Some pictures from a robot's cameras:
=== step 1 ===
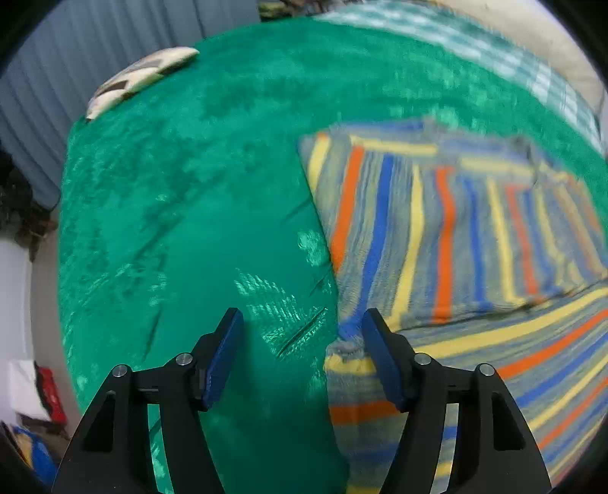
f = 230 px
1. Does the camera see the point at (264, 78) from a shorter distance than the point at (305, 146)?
nope
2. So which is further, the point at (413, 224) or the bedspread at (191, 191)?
the bedspread at (191, 191)
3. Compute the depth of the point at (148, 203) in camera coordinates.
7.1 inches
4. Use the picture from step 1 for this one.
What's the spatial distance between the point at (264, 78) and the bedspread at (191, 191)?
9.9 inches
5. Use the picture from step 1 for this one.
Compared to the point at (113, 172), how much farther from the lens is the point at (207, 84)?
3.7 inches
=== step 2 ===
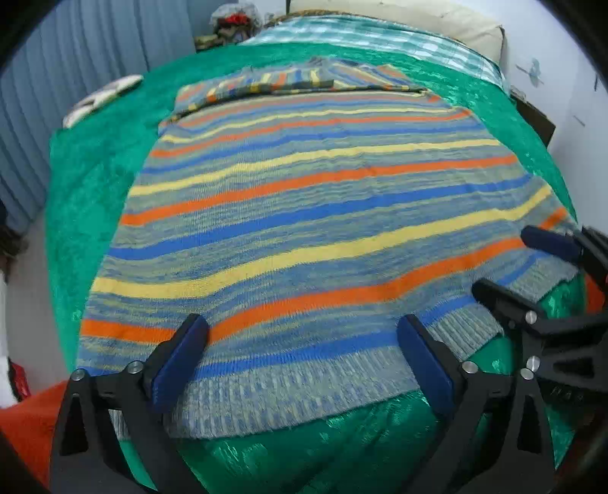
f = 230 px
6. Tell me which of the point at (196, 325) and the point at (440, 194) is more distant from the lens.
the point at (440, 194)
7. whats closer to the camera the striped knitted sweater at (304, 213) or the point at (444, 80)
the striped knitted sweater at (304, 213)
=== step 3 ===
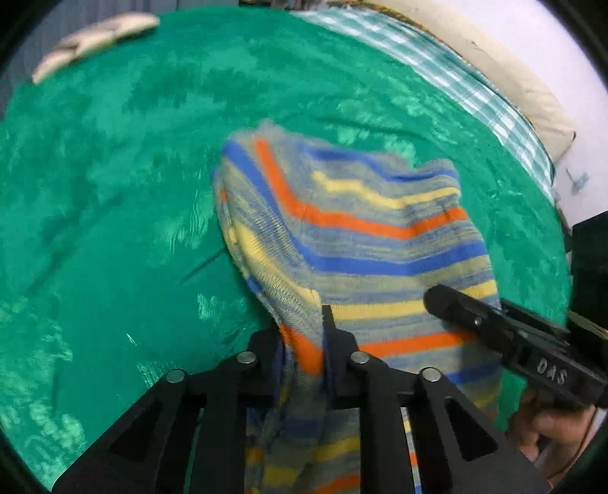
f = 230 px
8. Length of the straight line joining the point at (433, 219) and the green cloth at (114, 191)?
8.7 inches
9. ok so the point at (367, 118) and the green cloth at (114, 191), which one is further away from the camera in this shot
the point at (367, 118)
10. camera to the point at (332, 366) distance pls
2.9 inches
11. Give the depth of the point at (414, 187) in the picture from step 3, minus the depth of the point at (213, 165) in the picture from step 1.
-1.3 inches
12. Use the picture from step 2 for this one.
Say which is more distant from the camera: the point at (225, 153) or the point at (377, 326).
the point at (225, 153)
